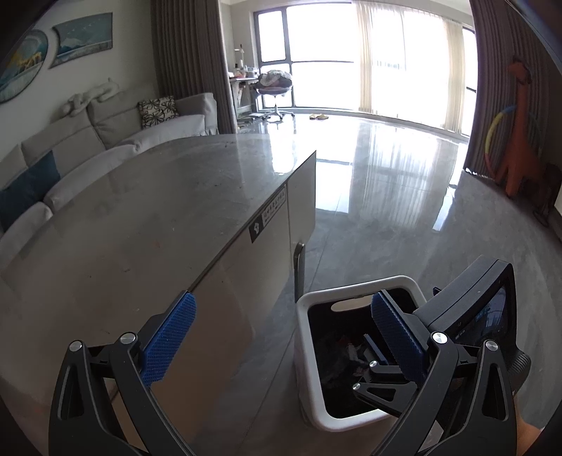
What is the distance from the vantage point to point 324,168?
1.43 m

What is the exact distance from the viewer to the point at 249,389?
432 millimetres

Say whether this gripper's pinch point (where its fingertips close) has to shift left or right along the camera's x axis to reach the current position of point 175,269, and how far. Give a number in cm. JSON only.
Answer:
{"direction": "left", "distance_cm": 11.2}

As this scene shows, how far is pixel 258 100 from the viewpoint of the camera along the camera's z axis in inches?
134.05

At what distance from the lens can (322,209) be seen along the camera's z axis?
103.4cm

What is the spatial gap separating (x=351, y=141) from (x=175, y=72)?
212.3 cm

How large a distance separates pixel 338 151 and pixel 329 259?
49.40 inches

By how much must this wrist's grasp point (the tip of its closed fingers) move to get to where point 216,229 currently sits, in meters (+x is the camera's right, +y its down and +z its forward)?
(-0.078, -0.039, 0.125)

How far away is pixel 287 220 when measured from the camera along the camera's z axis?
0.40 meters

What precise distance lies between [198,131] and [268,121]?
1.60 meters

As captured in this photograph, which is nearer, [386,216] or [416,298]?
[416,298]

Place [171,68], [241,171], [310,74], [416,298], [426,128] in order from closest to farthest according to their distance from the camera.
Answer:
[416,298] → [241,171] → [171,68] → [426,128] → [310,74]

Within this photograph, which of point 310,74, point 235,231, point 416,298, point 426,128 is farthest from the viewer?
point 310,74

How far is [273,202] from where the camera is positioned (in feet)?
1.06

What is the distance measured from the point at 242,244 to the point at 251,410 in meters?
0.43

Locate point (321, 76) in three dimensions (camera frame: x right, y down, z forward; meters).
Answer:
(0.684, -2.658, 2.903)

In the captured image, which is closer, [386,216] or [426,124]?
[386,216]

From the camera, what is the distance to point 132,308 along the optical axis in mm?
166

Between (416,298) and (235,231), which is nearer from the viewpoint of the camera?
(235,231)

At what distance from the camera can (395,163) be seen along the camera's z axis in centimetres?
147.6

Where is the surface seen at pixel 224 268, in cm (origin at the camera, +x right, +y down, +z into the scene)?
(-6.4, 3.9, 23.5)

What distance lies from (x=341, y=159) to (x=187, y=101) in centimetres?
156.1

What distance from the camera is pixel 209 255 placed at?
221mm

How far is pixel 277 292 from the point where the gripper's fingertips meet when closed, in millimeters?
319

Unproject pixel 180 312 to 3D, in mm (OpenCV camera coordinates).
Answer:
(-49, 38, 92)

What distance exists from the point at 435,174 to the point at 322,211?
108.6 centimetres

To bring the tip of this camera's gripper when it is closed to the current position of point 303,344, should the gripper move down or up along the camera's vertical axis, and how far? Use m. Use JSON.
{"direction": "down", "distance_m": 0.112}
